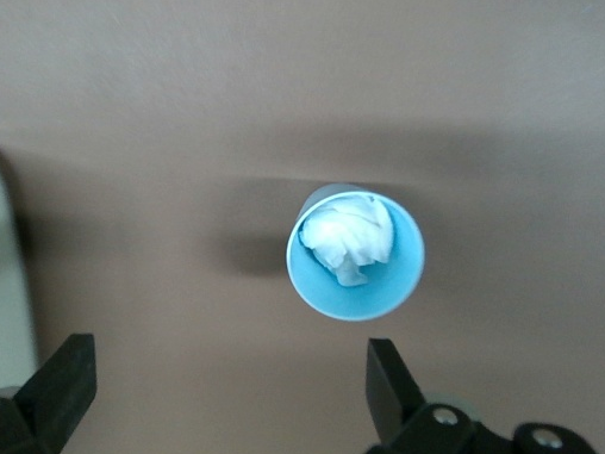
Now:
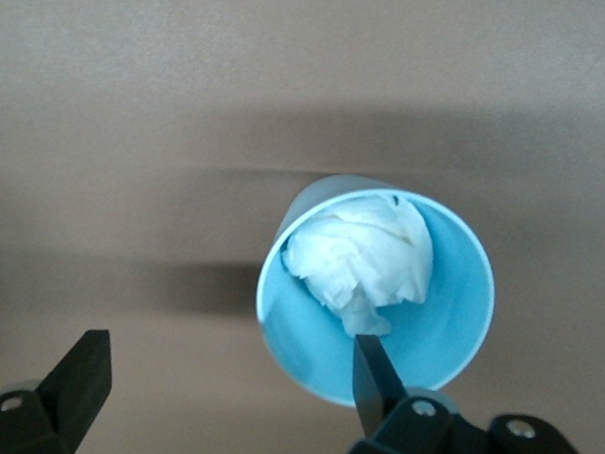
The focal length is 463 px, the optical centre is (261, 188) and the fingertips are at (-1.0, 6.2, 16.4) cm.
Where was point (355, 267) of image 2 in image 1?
[345, 241]
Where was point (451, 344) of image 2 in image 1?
[400, 286]
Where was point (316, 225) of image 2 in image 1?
[321, 214]
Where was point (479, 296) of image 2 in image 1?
[416, 256]
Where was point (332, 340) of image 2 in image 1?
[331, 287]
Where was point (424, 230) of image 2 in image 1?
[388, 218]
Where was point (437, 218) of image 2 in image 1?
[395, 212]
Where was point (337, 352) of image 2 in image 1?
[333, 293]
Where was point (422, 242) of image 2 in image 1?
[386, 225]
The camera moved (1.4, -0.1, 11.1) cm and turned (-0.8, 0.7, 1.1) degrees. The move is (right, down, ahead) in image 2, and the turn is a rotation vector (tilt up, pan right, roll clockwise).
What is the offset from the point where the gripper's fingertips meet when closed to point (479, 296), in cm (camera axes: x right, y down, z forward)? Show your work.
In image 1: (416, 256)
Lens distortion: small
With the camera's turn undone = (416, 256) rotated by (0.8, -0.7, -1.1) degrees = (411, 246)
Disparity in x = 411 - 479 = -68 px
Pixels from centre = 411 - 261 = 150 px
Depth = (focal length · move right - pixels from centre · move ahead) / disparity = (463 · 1.4 - 150 · 11.1) / (-68) = (648.2 - 1665) / (-68) = -1016.8 / (-68) = 15.0 cm
Right of the camera = (x - centre x) · depth / focal length = (479 - 261) · 15.0 / 463 = 7.1 cm
Down from the camera = (y - centre y) · depth / focal length = (296 - 188) · 15.0 / 463 = 3.5 cm
Offset = (right, down, depth) - fingertips = (7.1, 3.5, 15.0) - (-1.0, 6.2, 16.4) = (8.1, -2.7, -1.4) cm
Is that point where the fingertips would close? no
